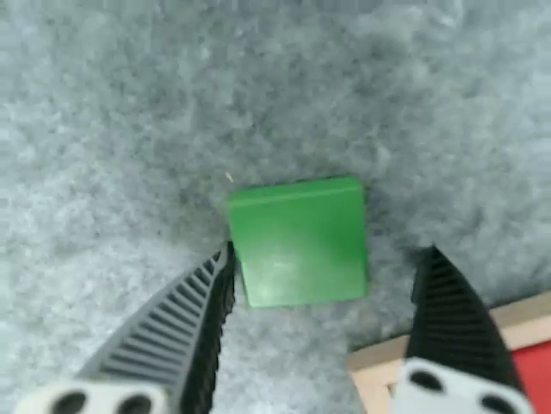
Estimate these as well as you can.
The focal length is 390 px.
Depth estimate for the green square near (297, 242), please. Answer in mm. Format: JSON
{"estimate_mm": 107}

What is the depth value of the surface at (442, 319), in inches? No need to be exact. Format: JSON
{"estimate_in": 3}

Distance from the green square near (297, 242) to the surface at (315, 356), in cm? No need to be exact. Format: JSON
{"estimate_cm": 4}

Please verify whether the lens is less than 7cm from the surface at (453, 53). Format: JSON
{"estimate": false}

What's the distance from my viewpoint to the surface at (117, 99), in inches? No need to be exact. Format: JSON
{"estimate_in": 4}

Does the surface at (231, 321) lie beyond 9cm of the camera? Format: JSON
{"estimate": true}

